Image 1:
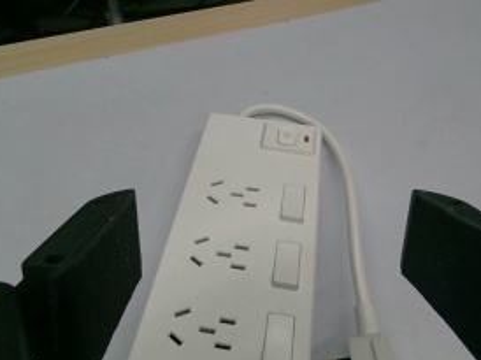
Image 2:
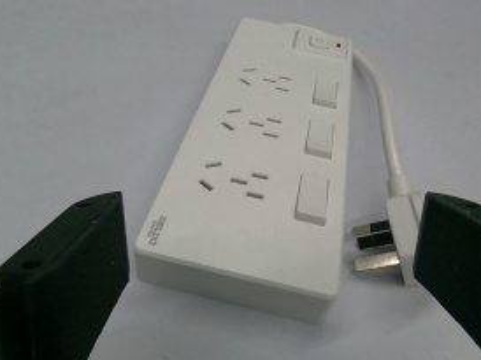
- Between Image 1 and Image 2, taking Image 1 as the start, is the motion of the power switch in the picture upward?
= yes
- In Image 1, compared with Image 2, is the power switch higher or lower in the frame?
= lower
